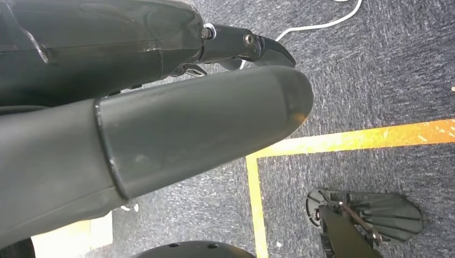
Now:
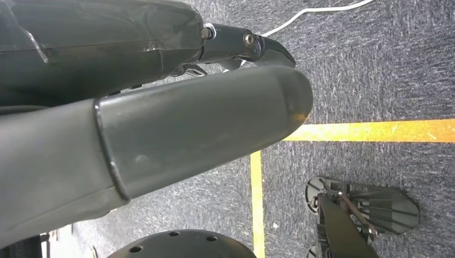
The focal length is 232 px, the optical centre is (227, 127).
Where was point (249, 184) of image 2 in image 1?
[249, 203]
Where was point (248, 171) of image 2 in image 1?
[246, 190]
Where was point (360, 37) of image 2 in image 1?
[343, 50]
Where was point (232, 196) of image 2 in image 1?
[232, 217]
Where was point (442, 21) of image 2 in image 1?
[416, 31]
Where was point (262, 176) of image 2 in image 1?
[261, 193]
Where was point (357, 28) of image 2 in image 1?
[339, 42]
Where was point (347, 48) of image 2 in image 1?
[332, 61]
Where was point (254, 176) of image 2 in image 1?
[253, 194]
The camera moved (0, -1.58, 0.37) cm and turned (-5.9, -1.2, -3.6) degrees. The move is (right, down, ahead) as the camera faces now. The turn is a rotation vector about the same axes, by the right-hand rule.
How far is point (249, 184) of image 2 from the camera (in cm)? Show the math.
Match in image 1: (249, 203)
Lens distortion: small
With the camera's turn undone = (249, 203) rotated by (5.9, 1.2, 3.6) degrees = (249, 179)
Parallax in y = 179 - 184 = -5 px, too small to triangulate
Depth ≈ 74.5 cm
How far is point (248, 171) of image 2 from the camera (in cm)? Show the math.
Match in image 1: (246, 190)
Lens distortion: small
With the camera's turn undone = (246, 190) rotated by (5.9, 1.2, 3.6) degrees = (247, 166)
Parallax in y = 166 - 171 = -5 px, too small to triangulate
Depth ≈ 74.8 cm
